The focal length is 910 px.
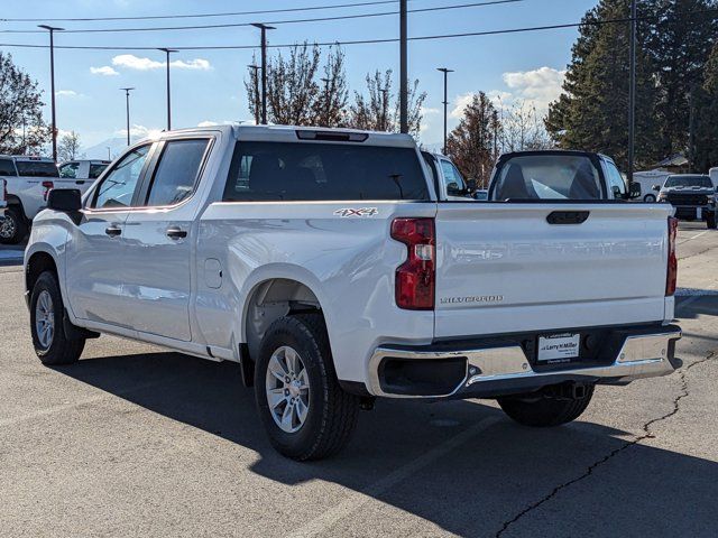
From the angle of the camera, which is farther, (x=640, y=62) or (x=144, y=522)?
(x=640, y=62)

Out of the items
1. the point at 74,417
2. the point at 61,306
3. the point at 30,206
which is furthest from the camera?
the point at 30,206

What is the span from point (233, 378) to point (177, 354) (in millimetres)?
1239

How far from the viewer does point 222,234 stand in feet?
18.4

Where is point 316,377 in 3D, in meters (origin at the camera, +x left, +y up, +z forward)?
(0.23, -0.58, 4.89)

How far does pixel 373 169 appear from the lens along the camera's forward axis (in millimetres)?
6641

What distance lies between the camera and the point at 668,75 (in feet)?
260

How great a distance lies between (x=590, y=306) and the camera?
16.2ft

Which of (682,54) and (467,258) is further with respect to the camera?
(682,54)

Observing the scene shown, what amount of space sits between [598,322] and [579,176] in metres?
7.87

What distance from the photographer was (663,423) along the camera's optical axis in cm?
607

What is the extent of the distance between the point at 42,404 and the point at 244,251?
215cm

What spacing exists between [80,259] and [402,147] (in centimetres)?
271

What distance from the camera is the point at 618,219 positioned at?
16.5ft

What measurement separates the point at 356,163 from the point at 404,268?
231cm

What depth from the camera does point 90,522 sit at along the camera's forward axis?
4.22m

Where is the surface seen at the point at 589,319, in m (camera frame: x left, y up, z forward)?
(-1.26, -0.28, 4.95)

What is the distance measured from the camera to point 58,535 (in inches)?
161

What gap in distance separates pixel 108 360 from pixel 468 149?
49459 millimetres

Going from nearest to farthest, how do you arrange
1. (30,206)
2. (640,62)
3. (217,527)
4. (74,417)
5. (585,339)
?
(217,527) → (585,339) → (74,417) → (30,206) → (640,62)

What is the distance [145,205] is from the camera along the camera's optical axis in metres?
6.60

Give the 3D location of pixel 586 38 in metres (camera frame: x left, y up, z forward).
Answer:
(-19.74, 20.03, 78.69)

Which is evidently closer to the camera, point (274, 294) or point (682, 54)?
point (274, 294)
